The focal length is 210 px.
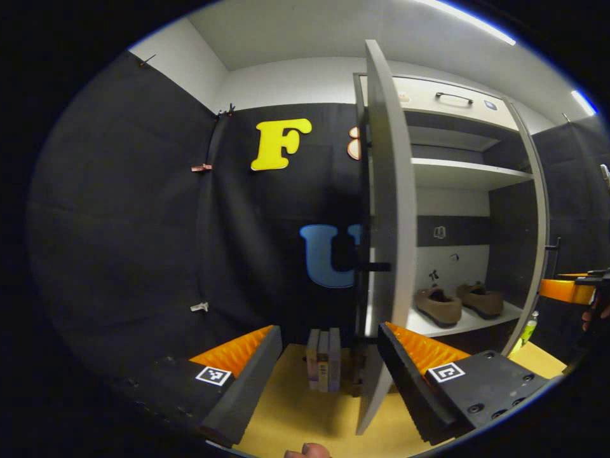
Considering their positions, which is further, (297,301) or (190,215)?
(297,301)

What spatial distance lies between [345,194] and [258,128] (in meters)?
0.62

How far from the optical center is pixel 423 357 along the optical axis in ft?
0.25

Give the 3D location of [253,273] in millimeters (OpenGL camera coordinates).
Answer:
(-250, -236, -927)

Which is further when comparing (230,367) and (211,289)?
(211,289)

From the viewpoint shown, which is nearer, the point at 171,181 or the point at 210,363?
the point at 210,363

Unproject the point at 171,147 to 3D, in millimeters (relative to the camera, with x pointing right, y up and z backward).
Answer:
(-579, 388, -666)

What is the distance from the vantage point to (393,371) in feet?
0.27

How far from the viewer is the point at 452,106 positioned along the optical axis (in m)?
0.33

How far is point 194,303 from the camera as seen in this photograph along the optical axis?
752 millimetres

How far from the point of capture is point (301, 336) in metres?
0.93

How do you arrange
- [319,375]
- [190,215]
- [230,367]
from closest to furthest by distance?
[230,367] < [319,375] < [190,215]

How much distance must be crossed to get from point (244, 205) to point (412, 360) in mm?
944

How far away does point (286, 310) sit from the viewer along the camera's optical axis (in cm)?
93.3

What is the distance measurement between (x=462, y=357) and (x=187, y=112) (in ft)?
3.83

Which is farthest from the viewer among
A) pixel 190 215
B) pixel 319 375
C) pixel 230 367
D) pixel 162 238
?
pixel 190 215

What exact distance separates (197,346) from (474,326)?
1.04m

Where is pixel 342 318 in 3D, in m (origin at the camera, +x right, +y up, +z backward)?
(0.176, -0.505, -0.909)

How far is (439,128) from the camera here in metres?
0.43

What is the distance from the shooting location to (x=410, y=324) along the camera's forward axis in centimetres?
42.9

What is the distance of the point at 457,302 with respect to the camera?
1.231 ft

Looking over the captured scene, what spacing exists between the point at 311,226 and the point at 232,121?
813 millimetres

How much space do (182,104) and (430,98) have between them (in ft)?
3.29
